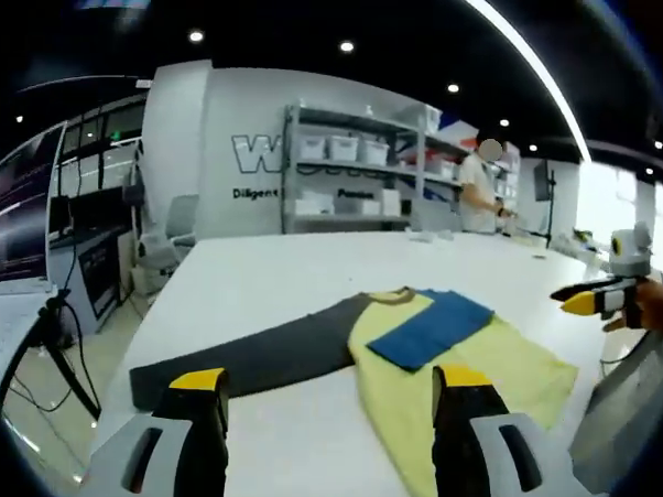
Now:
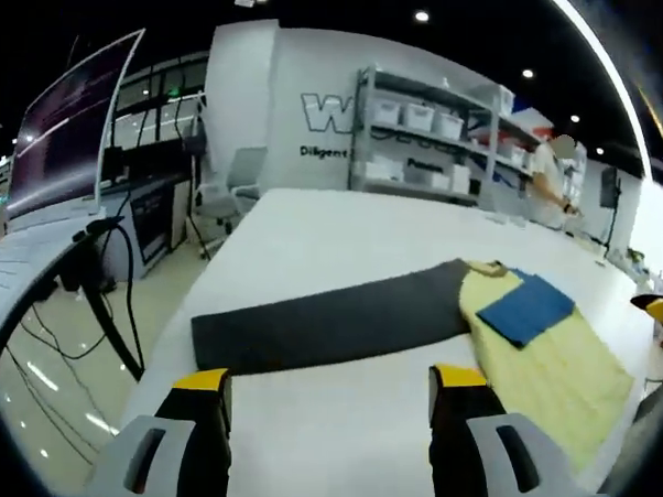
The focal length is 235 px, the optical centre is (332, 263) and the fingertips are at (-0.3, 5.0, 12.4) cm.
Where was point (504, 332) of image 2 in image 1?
[395, 359]
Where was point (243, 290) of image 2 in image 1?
[178, 339]
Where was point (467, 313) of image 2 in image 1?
[354, 347]
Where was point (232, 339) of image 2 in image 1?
[160, 386]
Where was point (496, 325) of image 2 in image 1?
[386, 354]
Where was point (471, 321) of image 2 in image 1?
[357, 354]
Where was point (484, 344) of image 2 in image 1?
[364, 376]
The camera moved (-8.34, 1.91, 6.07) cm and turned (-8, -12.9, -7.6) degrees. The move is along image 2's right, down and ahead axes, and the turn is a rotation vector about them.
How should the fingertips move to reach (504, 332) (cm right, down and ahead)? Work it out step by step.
Match in image 1: (395, 359)
Lens distortion: too large to triangulate
Estimated depth ≈ 23.2 cm
Right of the camera ≈ 22.3 cm
Down from the camera ≈ 8.9 cm
From the fingertips = (right, down, depth) - fingertips = (22.3, 8.9, 23.2) - (-0.3, 5.0, 12.4) = (22.6, 3.9, 10.8) cm
Between the fingers? no
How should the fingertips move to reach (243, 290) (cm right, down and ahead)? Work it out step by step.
Match in image 1: (178, 339)
Lens distortion: too large to triangulate
Estimated depth ≈ 29.3 cm
Right of the camera ≈ -11.6 cm
Down from the camera ≈ 3.6 cm
From the fingertips = (right, down, depth) - fingertips = (-11.6, 3.6, 29.3) - (-0.3, 5.0, 12.4) = (-11.3, -1.4, 16.9) cm
Between the fingers? no
